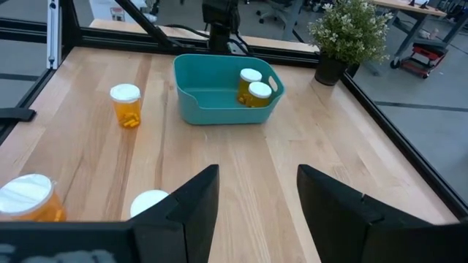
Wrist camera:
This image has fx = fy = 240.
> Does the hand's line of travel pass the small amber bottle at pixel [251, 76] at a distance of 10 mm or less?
No.
